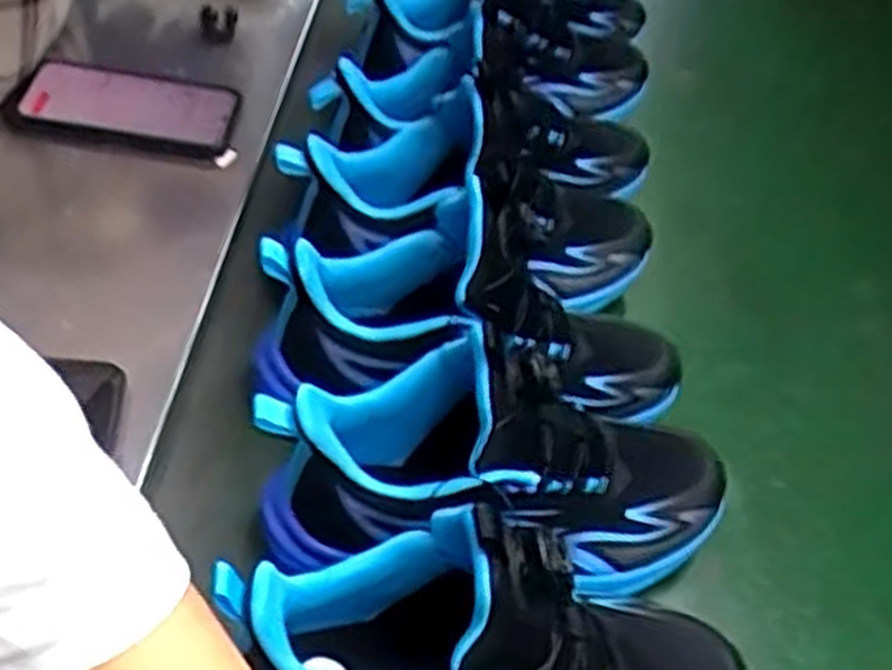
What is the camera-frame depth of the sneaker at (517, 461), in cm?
52.5
